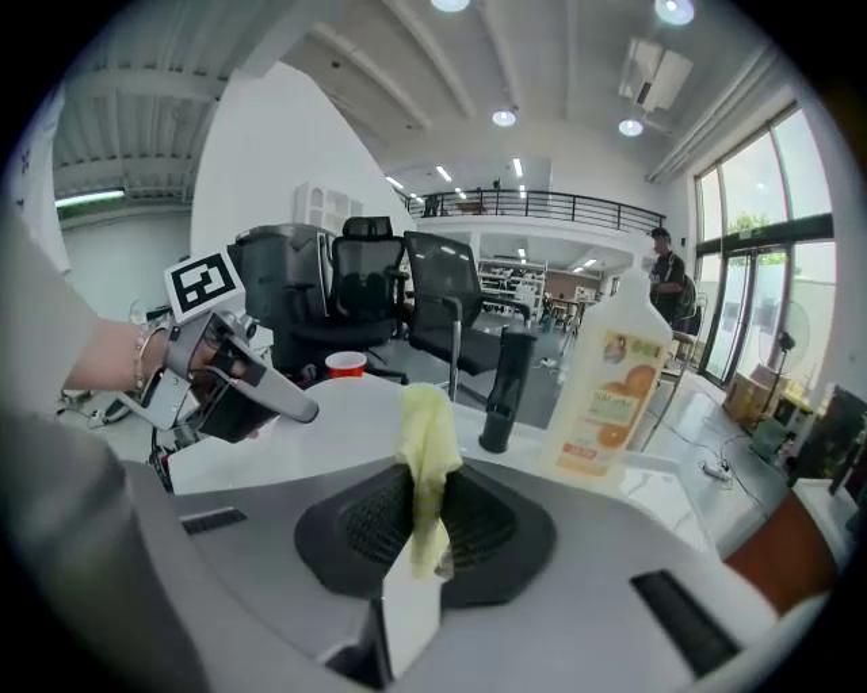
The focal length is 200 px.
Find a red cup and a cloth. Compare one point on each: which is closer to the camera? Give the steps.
Red cup: at (344, 364), depth ≈ 36.2 cm
Cloth: at (428, 444), depth ≈ 9.5 cm
Compare the depths: 9.5 < 36.2
Answer: cloth
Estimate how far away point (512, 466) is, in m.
0.25
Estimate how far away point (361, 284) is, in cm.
129.0
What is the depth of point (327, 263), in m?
1.27
